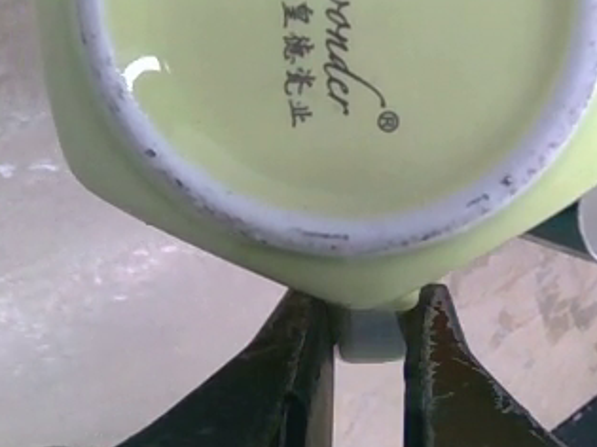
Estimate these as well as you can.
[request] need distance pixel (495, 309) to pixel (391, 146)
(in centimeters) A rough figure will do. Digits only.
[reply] 53
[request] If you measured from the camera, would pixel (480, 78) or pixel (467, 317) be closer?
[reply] pixel (480, 78)
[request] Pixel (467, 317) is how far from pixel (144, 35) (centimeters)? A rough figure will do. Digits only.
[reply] 52
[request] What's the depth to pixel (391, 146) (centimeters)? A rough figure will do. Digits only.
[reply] 8
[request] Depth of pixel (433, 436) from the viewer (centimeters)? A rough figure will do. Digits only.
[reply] 8
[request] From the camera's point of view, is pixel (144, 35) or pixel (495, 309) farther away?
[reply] pixel (495, 309)
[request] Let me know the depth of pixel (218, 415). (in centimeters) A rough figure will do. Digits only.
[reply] 9
